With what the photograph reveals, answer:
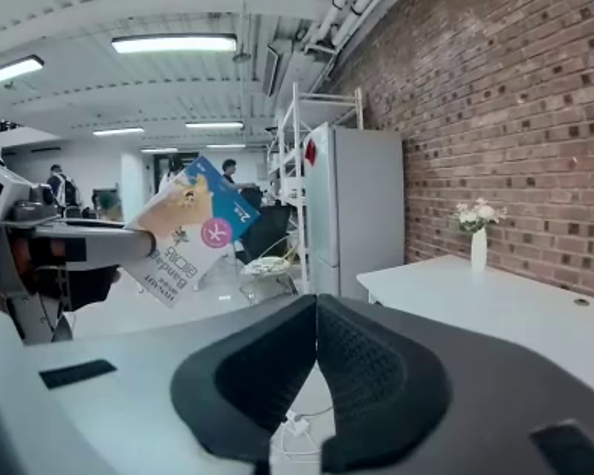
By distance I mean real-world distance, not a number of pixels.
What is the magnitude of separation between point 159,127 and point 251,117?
203.6 centimetres

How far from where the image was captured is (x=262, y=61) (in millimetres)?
2558

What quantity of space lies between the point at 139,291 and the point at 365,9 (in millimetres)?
3785

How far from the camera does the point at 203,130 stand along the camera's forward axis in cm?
433.5

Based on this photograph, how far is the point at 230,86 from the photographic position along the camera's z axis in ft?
10.64

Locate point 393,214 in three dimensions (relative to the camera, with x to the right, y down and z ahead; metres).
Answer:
(0.627, -0.139, 1.401)

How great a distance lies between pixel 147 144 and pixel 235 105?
6.974 ft

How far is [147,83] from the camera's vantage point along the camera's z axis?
2835 millimetres

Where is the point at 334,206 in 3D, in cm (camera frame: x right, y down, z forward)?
(21.6, -17.5, 128.9)

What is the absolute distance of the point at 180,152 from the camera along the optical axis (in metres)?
4.41

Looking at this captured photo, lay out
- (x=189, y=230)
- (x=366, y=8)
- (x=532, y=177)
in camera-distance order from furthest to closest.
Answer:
(x=366, y=8), (x=532, y=177), (x=189, y=230)

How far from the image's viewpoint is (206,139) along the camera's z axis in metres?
4.42

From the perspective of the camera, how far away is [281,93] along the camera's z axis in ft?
9.53

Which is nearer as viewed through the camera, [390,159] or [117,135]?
[390,159]

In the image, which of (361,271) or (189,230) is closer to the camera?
(189,230)

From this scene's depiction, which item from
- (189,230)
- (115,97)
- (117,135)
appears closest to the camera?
(189,230)

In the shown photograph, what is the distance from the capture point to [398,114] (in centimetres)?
137.1

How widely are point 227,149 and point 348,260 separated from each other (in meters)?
4.02

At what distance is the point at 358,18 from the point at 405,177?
133.2 cm

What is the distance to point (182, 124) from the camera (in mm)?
4255

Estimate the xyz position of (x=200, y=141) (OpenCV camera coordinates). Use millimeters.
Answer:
(-2083, -1946, 4378)

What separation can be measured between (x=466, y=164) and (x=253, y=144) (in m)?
4.30
